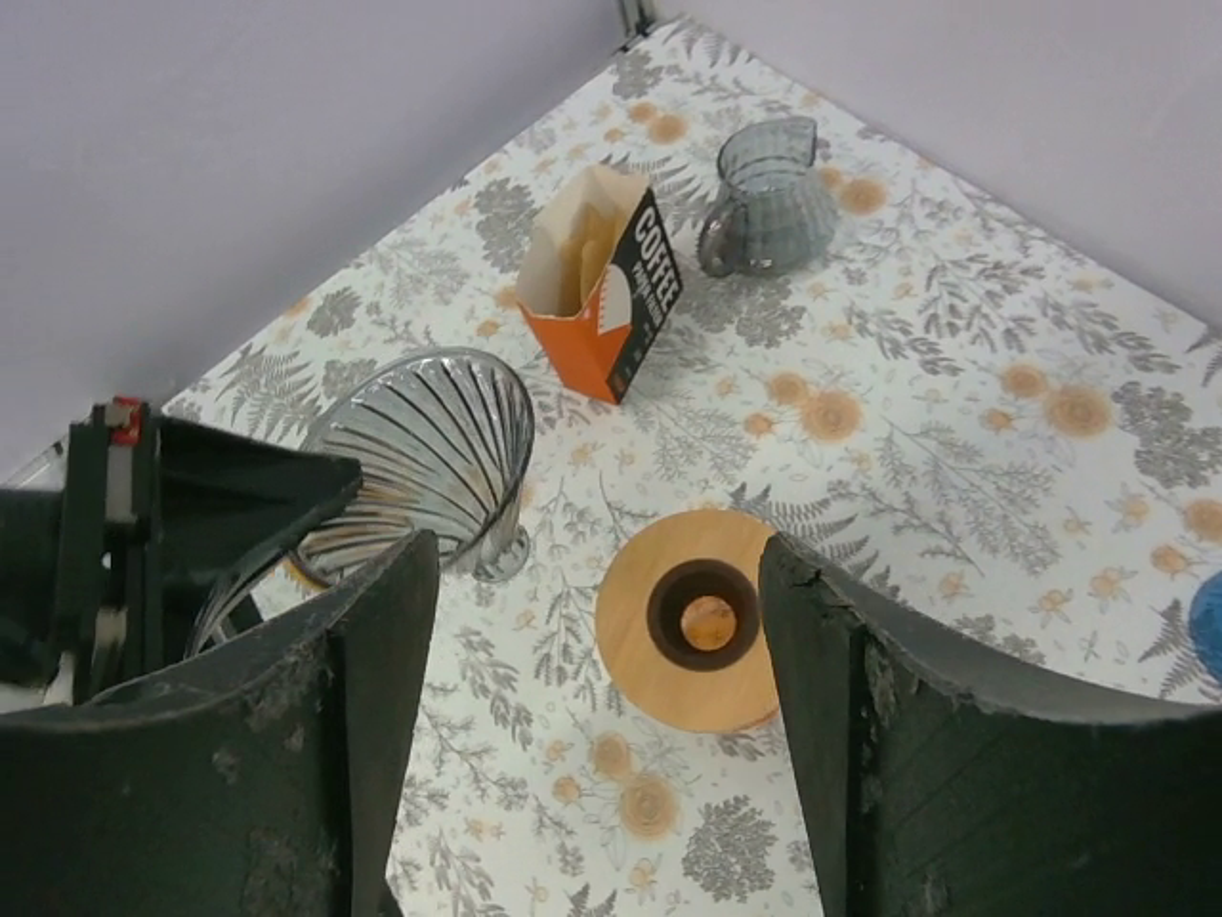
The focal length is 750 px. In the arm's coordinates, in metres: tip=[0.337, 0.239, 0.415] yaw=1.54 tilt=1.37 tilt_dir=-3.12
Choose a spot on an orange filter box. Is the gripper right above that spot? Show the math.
Orange filter box: pixel (600, 285)
Going straight down, the gripper lands at: (720, 728)
Gap right in the image: about -0.064 m
Gap up in the image: about 0.308 m
Image right, in the arm's axes = (cos(yaw), sin(yaw)) = (cos(1.54), sin(1.54)) = (0.031, 1.000)
Image up, in the arm's axes = (-sin(yaw), cos(yaw)) = (-1.000, 0.031)
Move = gap right * image right + gap up * image up = -0.064 * (0.031, 1.000) + 0.308 * (-1.000, 0.031) = (-0.310, -0.054) m
New position = tip + move = (0.337, 0.239) + (-0.310, -0.054) = (0.027, 0.185) m
Distance to move = sqrt((-0.310)^2 + (-0.054)^2) = 0.315 m
Lined up (within 0.02 m)? 0.315 >= 0.02, so no
